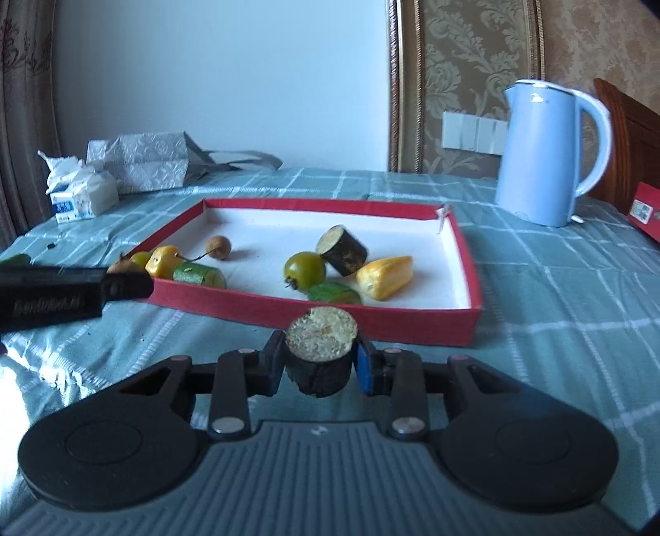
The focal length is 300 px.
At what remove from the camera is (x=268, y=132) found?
2.448 ft

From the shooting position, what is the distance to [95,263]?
31.7 centimetres

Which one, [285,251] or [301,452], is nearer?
[301,452]

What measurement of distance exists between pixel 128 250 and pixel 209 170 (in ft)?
1.210

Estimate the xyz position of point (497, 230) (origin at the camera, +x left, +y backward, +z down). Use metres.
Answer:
(-0.246, -0.371, -0.043)

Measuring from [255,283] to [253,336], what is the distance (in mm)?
68

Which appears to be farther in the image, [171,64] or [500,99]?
[171,64]

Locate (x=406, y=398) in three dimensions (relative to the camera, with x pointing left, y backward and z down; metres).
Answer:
(-0.021, -0.066, 0.033)

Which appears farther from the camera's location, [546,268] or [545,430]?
[546,268]

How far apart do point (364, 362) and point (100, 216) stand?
0.580 metres

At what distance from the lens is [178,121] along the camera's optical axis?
0.777m

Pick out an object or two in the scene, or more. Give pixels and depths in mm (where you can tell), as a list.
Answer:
- blue kettle (549, 153): 354 mm
- silver gift bag (144, 163): 552 mm
- tissue pack (81, 194): 443 mm
- black bar (70, 293)

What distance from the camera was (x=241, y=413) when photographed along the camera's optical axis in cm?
6.1

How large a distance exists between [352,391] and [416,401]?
11.8 centimetres

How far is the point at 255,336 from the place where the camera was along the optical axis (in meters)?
0.218

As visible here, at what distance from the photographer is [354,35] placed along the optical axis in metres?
0.586

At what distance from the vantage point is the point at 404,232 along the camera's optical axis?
34.3 centimetres

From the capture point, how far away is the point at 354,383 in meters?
0.178
